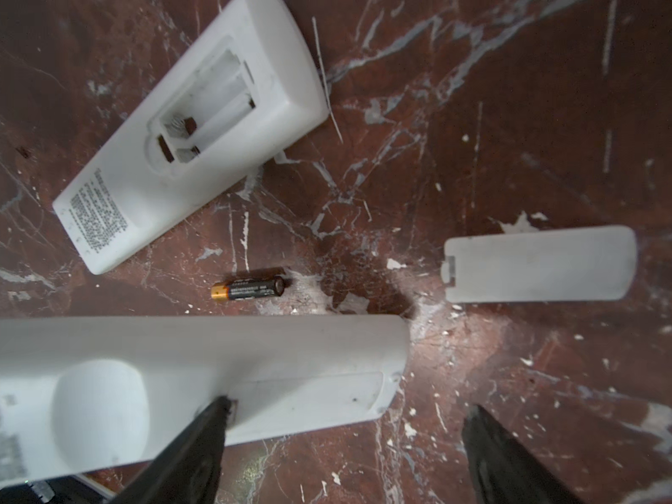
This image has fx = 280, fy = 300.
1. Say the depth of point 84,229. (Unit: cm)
roughly 17.0 cm
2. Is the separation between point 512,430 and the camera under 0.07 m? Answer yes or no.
no
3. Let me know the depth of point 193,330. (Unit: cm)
roughly 9.1 cm
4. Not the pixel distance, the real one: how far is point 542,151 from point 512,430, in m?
roughly 0.115 m
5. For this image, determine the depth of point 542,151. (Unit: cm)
roughly 9.8 cm
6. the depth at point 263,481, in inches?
roughly 8.2 in
